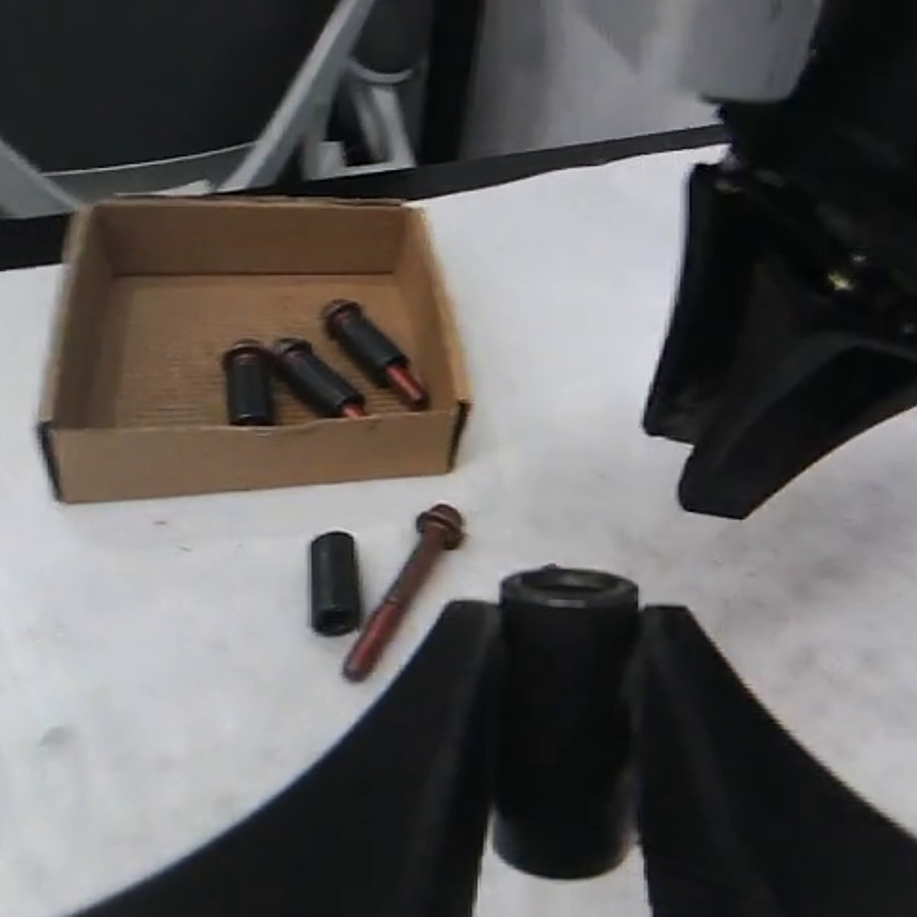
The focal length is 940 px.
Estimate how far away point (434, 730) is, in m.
0.084
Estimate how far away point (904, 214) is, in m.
0.190
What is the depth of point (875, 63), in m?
0.189
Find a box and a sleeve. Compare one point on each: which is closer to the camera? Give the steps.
Box: at (253, 461), depth ≈ 35.7 cm
Sleeve: at (566, 767), depth ≈ 10.7 cm
Depths: 10.7 < 35.7
Closer: sleeve
